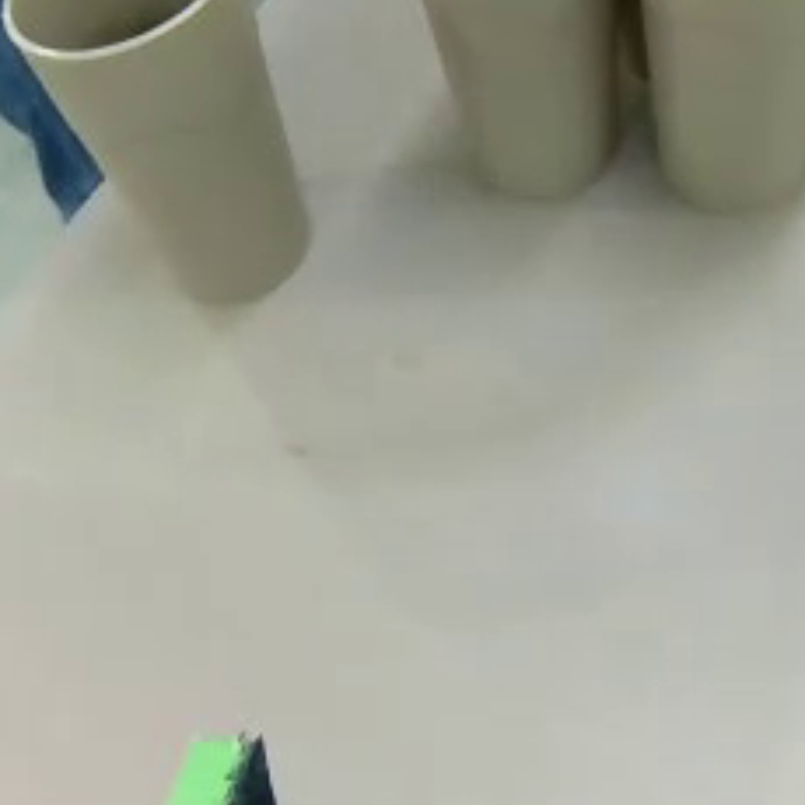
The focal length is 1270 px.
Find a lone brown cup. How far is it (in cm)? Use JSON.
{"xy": [169, 92], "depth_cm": 42.6}
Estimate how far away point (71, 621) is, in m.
0.47
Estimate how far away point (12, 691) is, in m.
0.46
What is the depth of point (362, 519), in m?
0.48
